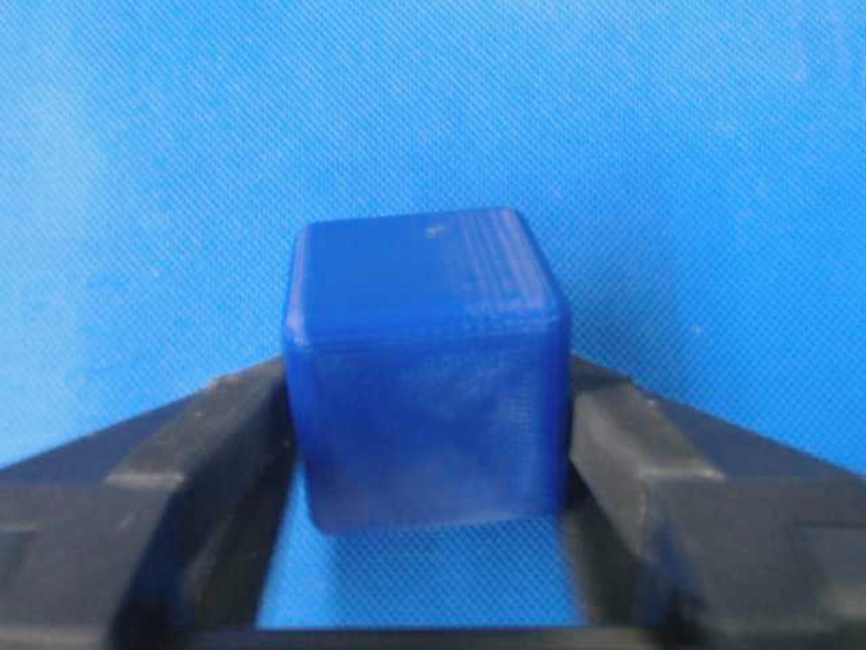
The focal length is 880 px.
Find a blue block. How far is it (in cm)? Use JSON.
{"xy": [428, 318], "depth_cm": 11.3}
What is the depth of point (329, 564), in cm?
16.1
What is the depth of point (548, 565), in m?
0.160
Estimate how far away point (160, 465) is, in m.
0.097
